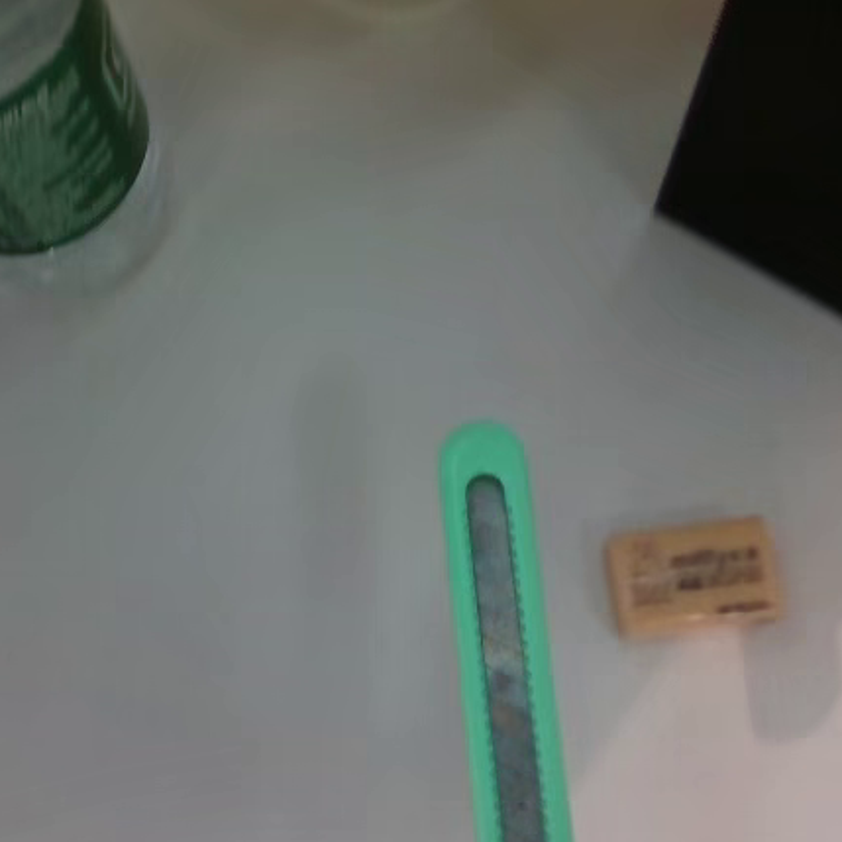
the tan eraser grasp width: 22 mm.
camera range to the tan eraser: 253 mm.
